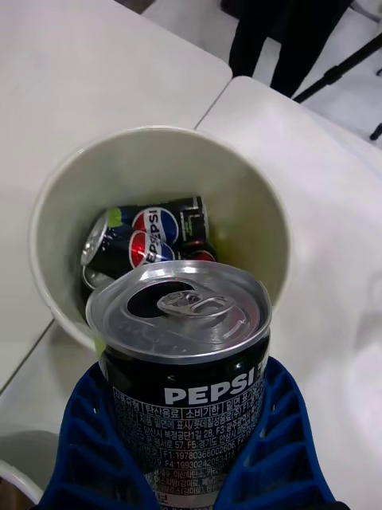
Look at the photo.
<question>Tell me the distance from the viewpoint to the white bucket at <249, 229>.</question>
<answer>Around 31.4 centimetres</answer>
